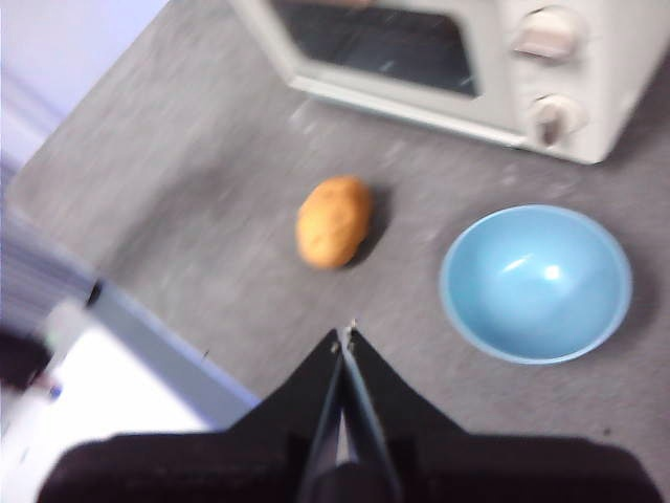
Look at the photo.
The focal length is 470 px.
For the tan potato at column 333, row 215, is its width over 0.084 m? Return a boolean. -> False
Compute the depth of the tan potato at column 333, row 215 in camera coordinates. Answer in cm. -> 42.7 cm.
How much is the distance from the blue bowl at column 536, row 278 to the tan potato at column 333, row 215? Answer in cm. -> 17.9 cm.
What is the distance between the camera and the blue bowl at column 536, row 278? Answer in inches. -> 15.1 in.
